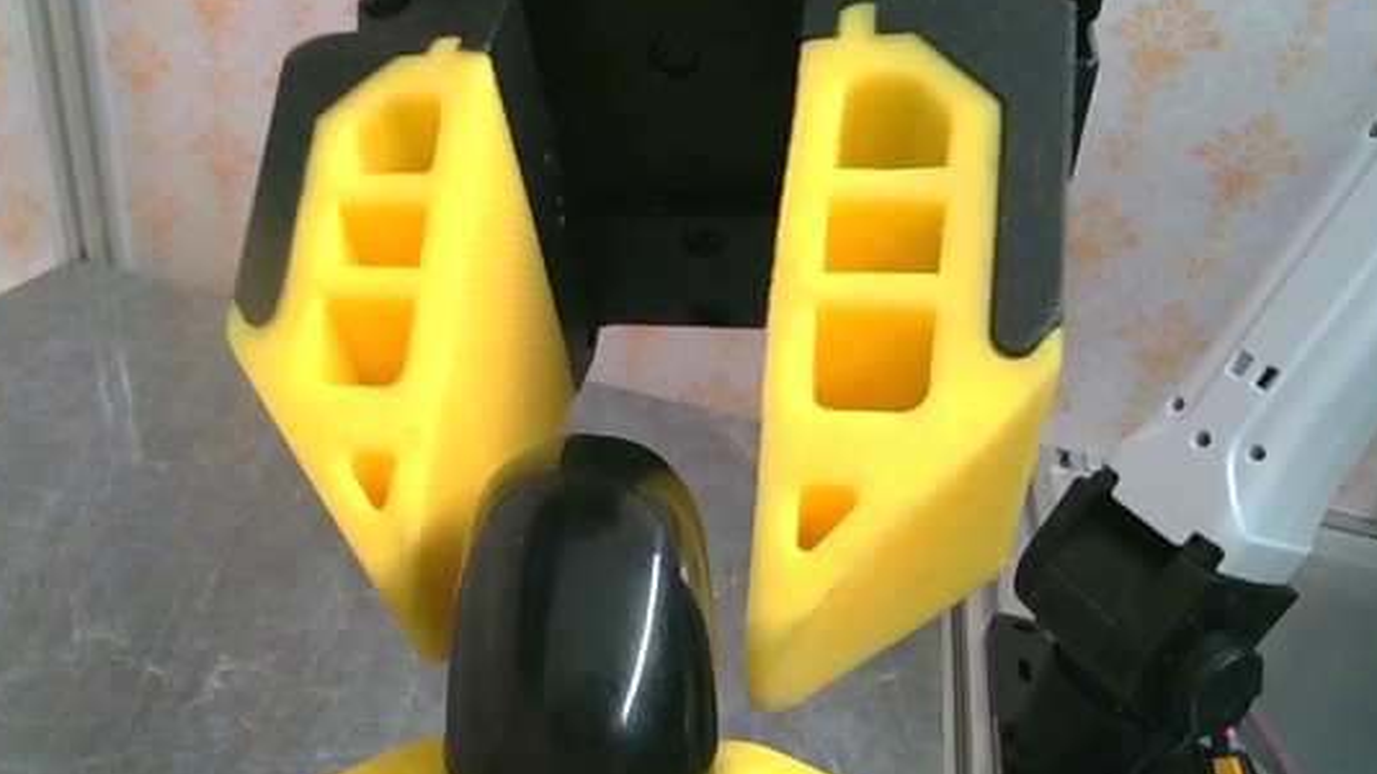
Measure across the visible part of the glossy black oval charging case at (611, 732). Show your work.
True span ≈ 1.9 cm
Opposite edges: (447, 732), (718, 732)
Span in pixels = 718 - 447 = 271 px
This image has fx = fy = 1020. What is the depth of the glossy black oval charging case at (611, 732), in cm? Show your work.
Distance = focal length * true span / span in pixels = 1020 * 1.9 / 271 = 7.2 cm
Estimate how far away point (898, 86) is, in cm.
9.8
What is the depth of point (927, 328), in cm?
9.1
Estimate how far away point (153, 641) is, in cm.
48.4
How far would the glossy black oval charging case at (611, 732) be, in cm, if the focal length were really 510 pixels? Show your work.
Distance = focal length * true span / span in pixels = 510 * 1.9 / 271 = 3.6 cm
